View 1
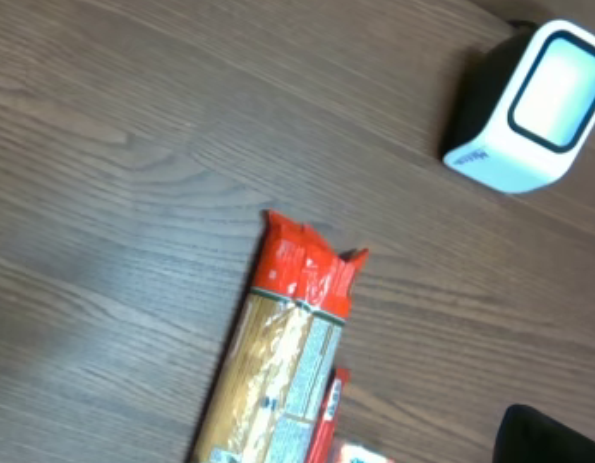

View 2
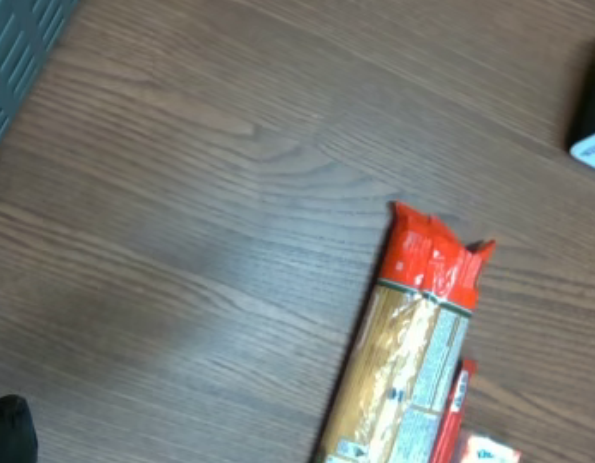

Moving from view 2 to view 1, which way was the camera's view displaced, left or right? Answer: Right
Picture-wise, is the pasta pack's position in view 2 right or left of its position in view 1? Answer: Right
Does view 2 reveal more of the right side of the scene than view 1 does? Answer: No
